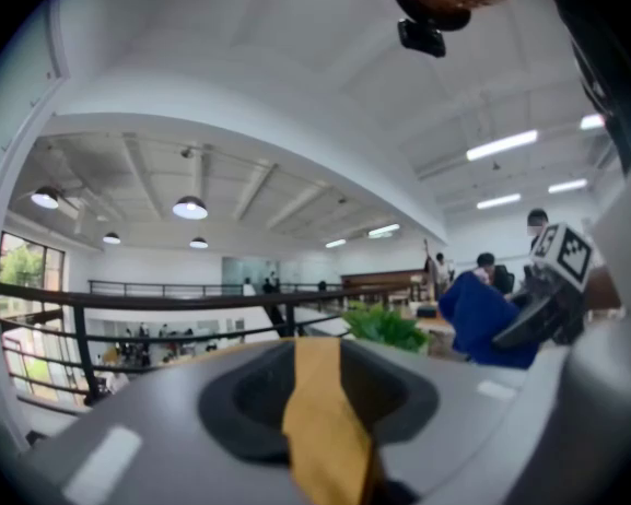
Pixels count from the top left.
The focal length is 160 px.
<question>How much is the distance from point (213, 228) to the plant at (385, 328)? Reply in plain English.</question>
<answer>Approximately 7.07 meters.</answer>
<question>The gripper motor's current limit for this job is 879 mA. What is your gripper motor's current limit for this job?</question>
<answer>879 mA</answer>
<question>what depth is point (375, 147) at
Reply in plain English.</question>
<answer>About 2.29 meters.</answer>
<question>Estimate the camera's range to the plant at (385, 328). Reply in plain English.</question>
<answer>0.34 meters from the camera.</answer>
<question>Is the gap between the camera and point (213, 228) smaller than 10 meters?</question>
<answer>yes</answer>
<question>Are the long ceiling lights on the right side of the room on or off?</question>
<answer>On</answer>
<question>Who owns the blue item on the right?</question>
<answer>I can't tell from the photo.</answer>
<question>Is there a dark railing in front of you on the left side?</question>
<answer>Yes, a dark railing runs across the left side of the view.</answer>
